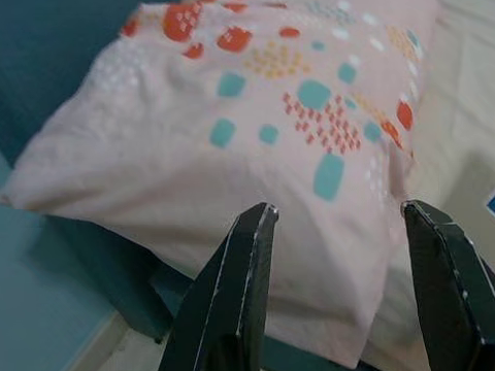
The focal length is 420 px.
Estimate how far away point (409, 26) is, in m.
0.543
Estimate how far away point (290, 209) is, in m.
0.318
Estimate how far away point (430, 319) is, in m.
0.089
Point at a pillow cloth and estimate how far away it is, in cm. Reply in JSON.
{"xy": [269, 88], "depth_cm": 35.2}
